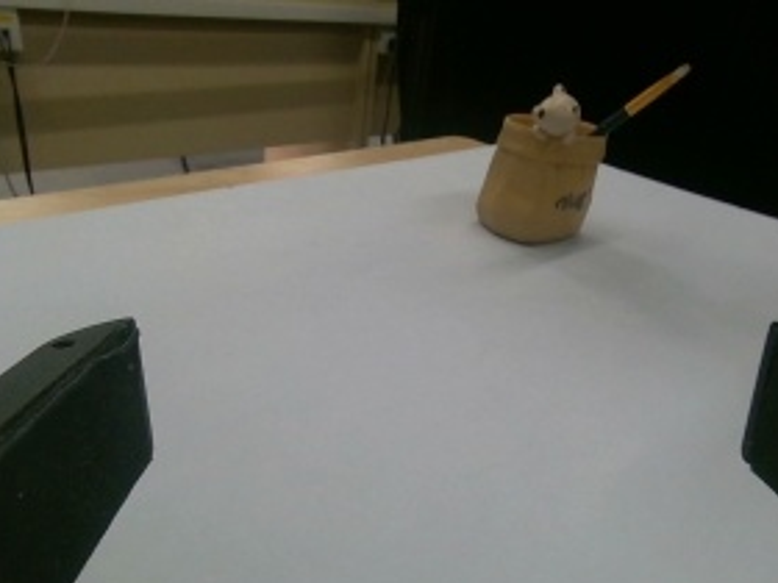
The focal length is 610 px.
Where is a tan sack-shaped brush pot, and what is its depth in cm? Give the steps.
Position in the image: (540, 176)
Edges: (520, 242), (555, 137)
Span in pixels = √((555 − 520)² + (242 − 137)²) = 111 px
Physical span ≈ 7.4 cm
Distance from the camera = focal length × physical span ÷ span in pixels = 610 × 7.4 ÷ 111 = 40.7 cm
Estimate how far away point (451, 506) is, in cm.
21.6
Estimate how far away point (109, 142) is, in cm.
153.6
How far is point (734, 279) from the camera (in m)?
0.421
